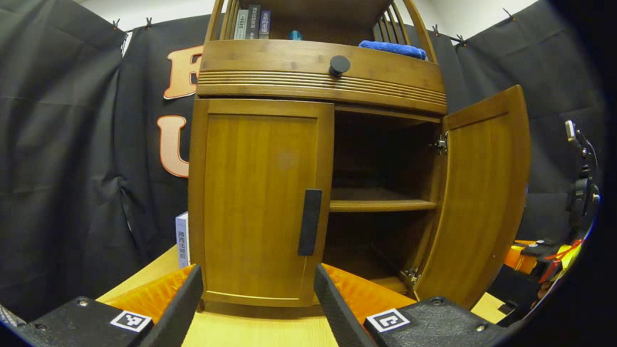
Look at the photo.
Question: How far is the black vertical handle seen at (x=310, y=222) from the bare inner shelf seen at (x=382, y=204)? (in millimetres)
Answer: 183 mm

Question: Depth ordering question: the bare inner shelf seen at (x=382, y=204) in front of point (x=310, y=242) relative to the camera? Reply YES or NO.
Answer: NO

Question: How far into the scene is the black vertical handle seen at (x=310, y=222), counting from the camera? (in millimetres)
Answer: 410 mm

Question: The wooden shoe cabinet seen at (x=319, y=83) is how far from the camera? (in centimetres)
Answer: 42.7 cm

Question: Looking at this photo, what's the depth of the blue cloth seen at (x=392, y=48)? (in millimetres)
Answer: 464 mm

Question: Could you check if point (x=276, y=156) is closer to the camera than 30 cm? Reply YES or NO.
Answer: NO

